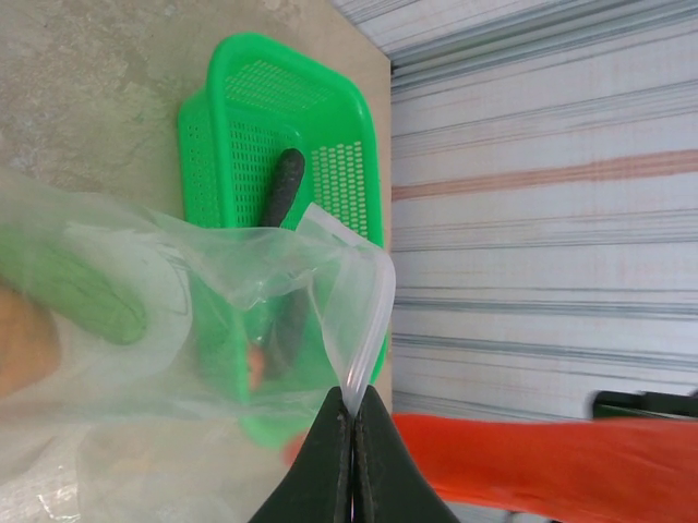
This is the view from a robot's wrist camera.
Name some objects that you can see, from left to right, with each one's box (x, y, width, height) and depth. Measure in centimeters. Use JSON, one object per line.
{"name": "brown potato", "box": [0, 285, 60, 113], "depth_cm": 29.8}
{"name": "green cucumber", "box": [0, 227, 147, 118], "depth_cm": 30.9}
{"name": "green plastic basket", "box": [179, 34, 205, 367], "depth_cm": 46.9}

